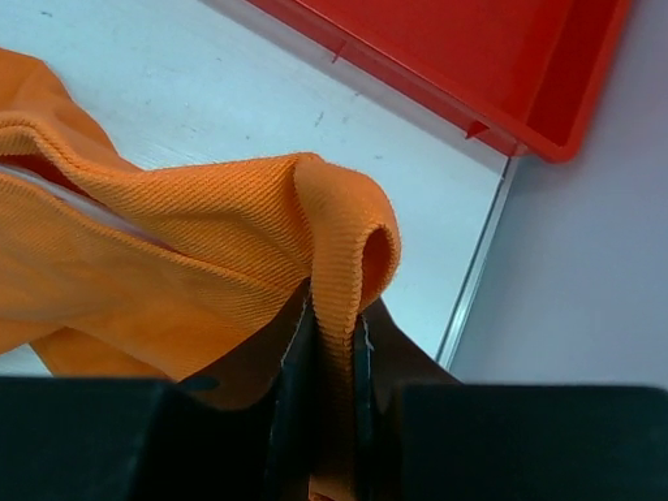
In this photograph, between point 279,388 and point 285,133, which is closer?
point 279,388

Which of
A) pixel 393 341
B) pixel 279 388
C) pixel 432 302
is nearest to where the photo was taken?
pixel 279 388

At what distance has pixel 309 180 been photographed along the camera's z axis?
0.126 m

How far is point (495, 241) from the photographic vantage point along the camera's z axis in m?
0.506

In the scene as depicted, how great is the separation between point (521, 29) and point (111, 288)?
484 mm

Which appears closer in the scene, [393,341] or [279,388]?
[279,388]

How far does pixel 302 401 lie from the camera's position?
3.95 inches

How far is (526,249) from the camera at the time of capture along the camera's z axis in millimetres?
472

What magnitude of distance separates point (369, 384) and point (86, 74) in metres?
0.409

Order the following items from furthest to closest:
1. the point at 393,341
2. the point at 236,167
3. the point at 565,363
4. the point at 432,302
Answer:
the point at 432,302
the point at 565,363
the point at 236,167
the point at 393,341

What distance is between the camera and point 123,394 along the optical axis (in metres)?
0.035

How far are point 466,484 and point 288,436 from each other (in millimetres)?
56

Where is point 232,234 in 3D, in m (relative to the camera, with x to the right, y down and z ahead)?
(-0.028, -0.004, 0.144)

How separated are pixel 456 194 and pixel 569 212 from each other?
0.104 m

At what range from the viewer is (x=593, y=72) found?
447 mm

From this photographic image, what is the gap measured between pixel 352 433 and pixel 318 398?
0.46 inches

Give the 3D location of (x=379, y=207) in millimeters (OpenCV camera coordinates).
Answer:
(10, -9, 110)

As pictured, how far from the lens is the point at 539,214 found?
1.566ft

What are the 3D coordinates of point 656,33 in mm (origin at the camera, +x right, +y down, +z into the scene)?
(291, -196, 434)

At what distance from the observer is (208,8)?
426mm

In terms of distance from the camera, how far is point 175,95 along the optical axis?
0.418 metres

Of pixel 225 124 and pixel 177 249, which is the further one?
pixel 225 124

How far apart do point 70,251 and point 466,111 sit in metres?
0.333
